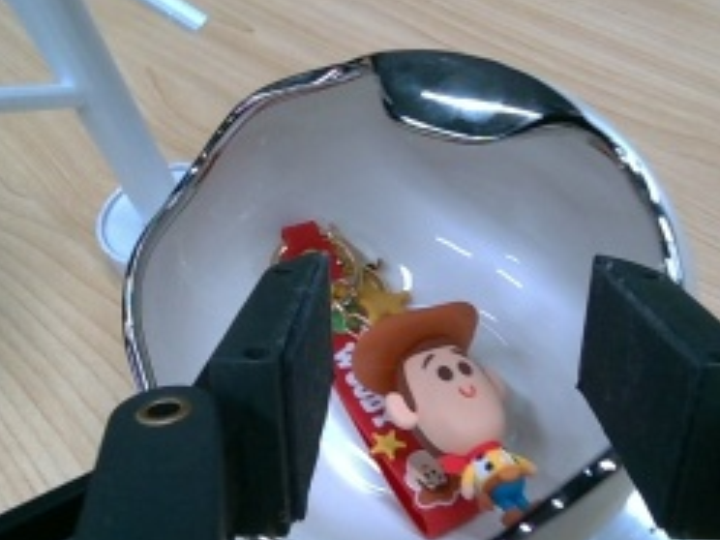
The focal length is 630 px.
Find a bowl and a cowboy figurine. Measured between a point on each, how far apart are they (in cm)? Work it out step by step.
Bowl: pixel (309, 149), depth ≈ 18.8 cm
Cowboy figurine: pixel (445, 393), depth ≈ 16.6 cm
Offset in the image plane ≈ 7.9 cm
Depth offset = 18.8 - 16.6 = 2.2 cm
Total distance = sqrt(offset in the image plane^2 + depth offset^2) = sqrt(7.9^2 + 2.2^2) = 8.2 cm
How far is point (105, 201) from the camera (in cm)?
29.6
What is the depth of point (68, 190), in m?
0.303
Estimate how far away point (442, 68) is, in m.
0.140
